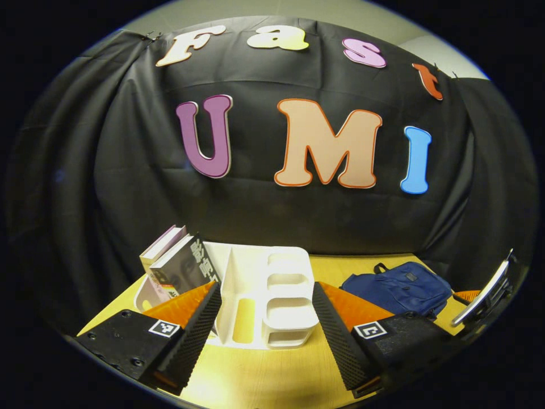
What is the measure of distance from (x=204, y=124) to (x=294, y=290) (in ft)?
1.834

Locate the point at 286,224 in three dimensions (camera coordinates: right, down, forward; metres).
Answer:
(0.050, 0.077, 0.622)

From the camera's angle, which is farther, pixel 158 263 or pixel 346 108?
pixel 346 108

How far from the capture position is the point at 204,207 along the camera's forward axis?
2.038 feet

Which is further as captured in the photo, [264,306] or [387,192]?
[387,192]

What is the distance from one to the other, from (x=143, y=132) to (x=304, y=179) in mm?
599

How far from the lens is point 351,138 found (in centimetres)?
47.0

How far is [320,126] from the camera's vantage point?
1.516ft

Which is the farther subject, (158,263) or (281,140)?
(281,140)

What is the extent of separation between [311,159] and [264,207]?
231 millimetres

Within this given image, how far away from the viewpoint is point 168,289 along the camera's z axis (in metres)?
0.237

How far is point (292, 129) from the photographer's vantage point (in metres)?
0.474

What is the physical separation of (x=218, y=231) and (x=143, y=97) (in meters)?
0.671

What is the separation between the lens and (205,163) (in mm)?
539

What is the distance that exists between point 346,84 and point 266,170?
16.00 inches

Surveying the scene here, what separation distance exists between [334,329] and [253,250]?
349 mm

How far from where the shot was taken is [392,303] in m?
0.321

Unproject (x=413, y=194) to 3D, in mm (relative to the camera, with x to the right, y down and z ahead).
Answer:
(533, -48, 540)

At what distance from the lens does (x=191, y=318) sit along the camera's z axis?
77 millimetres

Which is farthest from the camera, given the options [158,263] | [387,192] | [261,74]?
[387,192]

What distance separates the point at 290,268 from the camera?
1.146ft

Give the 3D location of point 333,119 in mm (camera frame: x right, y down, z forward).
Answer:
(176, -281, 452)

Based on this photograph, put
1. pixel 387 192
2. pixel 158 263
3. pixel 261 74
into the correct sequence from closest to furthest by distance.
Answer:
1. pixel 158 263
2. pixel 261 74
3. pixel 387 192
